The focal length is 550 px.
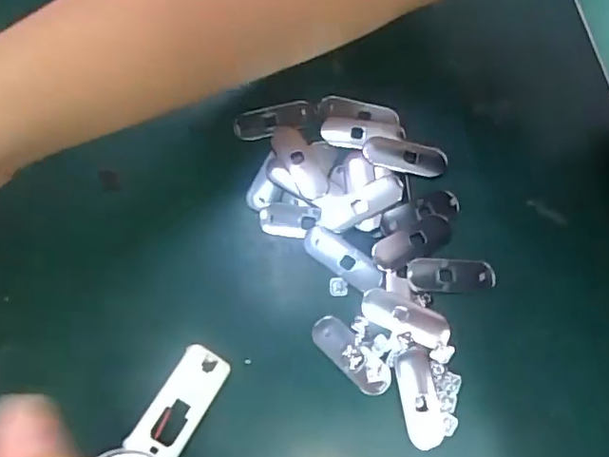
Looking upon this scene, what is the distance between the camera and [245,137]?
33.9 centimetres

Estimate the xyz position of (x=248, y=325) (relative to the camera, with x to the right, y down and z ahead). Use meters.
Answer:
(-0.030, 0.053, 0.302)

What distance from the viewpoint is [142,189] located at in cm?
32.4

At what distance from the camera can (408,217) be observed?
31.7 centimetres

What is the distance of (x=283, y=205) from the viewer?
321 millimetres

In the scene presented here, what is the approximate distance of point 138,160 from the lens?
1.074 feet

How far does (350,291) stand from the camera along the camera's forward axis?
30.6cm

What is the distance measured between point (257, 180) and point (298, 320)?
8.8cm

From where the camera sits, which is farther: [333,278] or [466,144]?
[466,144]

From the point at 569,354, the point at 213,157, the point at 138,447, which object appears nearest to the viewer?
the point at 138,447

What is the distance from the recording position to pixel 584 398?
11.22 inches

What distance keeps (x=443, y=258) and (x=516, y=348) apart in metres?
0.063

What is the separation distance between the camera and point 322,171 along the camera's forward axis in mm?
329

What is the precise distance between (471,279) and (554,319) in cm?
5.1

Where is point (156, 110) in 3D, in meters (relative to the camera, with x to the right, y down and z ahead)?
(-0.071, -0.057, 0.275)

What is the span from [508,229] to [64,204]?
0.255 m

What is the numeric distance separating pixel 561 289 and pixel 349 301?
0.398ft

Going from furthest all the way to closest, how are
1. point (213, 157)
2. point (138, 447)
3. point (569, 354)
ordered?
point (213, 157)
point (569, 354)
point (138, 447)

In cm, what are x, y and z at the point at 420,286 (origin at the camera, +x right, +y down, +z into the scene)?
(6.5, 3.3, 30.4)

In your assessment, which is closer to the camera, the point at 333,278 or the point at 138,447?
the point at 138,447

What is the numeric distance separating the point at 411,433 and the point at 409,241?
0.343 feet

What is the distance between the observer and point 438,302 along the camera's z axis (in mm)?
302

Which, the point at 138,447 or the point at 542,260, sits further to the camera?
the point at 542,260
